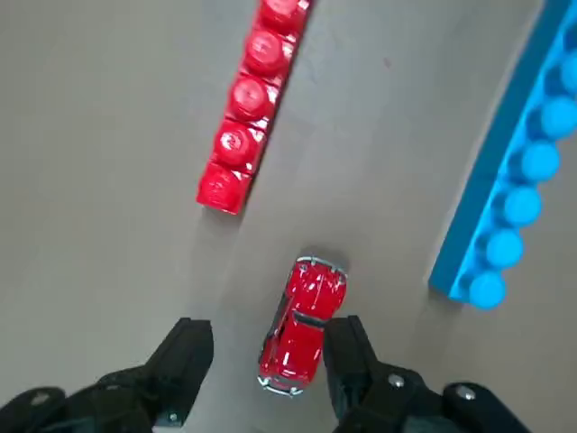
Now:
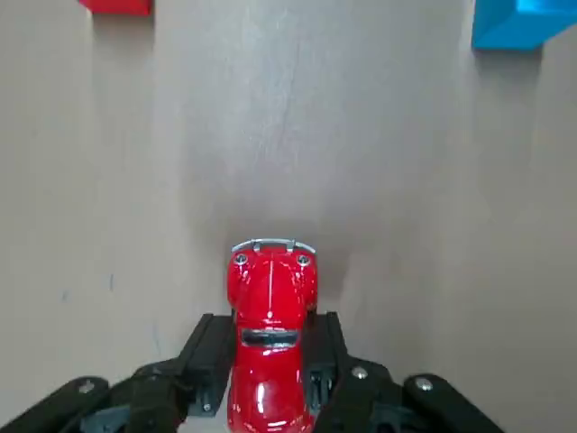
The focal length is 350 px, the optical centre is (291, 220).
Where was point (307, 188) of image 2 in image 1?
hidden
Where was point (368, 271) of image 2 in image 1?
[315, 397]
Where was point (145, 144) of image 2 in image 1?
[216, 282]
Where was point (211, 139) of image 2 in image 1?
[256, 294]
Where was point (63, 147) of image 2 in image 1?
[167, 265]
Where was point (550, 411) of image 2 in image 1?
out of view
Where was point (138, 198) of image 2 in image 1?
[200, 310]
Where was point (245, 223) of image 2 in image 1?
[257, 346]
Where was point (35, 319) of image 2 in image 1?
[108, 354]
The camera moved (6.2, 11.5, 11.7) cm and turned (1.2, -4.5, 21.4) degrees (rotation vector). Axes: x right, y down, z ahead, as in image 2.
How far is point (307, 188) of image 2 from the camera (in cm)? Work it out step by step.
In image 1: hidden, so can't triangulate
Depth ≈ 18.6 cm
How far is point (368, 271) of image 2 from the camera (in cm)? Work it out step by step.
In image 1: (315, 397)
Lens distortion: small
Corrected for the turn = (315, 397) rotated by (-1.2, 4.5, -21.4) degrees = (409, 382)
Parallax in y = 382 − 271 = 111 px
Pixels from centre = 382 − 220 = 162 px
Depth = (focal length × move down − pixels from centre × move ahead) / parallax = (350 × 11.5 − 162 × 11.7) / 111 = (4025 − 1895.4) / 111 = 2129.6 / 111 = 19.2 cm
